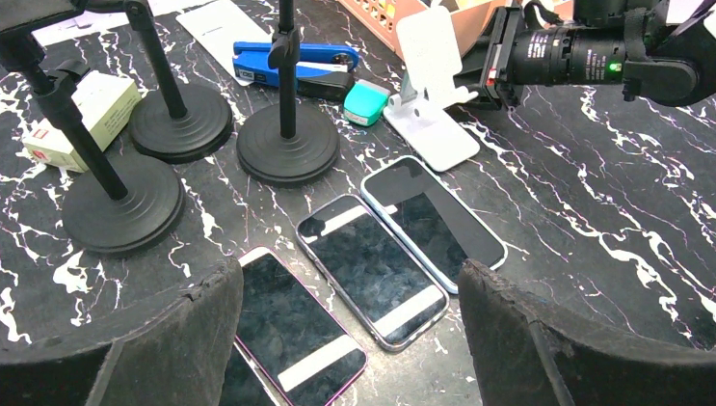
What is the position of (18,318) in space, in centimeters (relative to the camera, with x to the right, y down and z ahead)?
(-28.5, 9.7, 34.1)

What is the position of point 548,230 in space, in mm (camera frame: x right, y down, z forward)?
(195, 29, 425)

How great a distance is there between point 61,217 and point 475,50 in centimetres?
46.4

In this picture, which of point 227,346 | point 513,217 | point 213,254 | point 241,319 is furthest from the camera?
point 513,217

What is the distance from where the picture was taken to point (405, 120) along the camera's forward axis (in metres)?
0.490

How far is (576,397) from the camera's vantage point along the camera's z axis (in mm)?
69

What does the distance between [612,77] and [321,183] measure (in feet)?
0.989

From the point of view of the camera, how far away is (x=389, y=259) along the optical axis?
15.10 inches

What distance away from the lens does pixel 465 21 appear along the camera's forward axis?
1.643ft

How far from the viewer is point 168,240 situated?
390 millimetres

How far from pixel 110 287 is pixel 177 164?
14.4 centimetres

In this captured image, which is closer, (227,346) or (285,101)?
(227,346)

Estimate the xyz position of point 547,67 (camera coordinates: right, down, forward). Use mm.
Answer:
(192, -136, 425)

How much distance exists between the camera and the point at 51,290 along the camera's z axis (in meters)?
0.356

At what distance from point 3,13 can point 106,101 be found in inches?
8.97

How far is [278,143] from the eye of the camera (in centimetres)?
44.1

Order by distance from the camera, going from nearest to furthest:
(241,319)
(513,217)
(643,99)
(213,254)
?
(241,319)
(213,254)
(513,217)
(643,99)

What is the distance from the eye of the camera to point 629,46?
14.43 inches

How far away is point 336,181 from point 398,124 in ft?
0.347

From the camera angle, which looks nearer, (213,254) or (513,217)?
(213,254)

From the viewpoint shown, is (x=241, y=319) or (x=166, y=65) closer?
(x=241, y=319)

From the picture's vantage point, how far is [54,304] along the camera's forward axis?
350mm

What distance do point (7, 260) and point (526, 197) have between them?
0.508 metres
